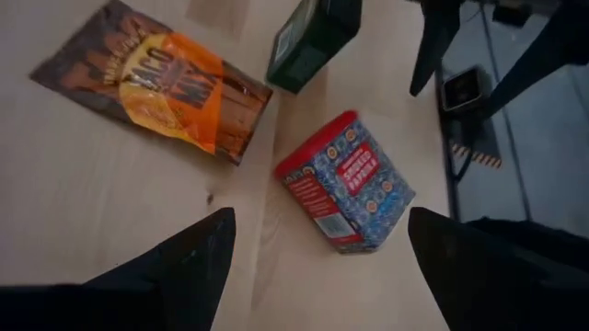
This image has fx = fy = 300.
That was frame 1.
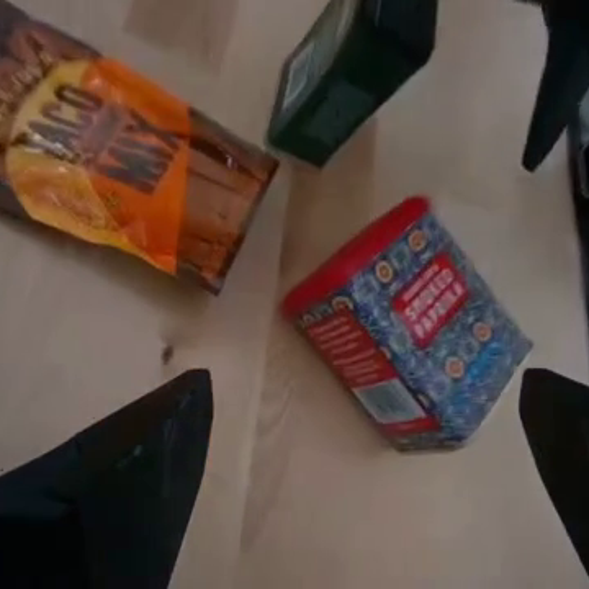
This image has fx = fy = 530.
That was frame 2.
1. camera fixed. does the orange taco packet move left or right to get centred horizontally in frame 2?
right
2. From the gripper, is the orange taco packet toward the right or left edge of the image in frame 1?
left
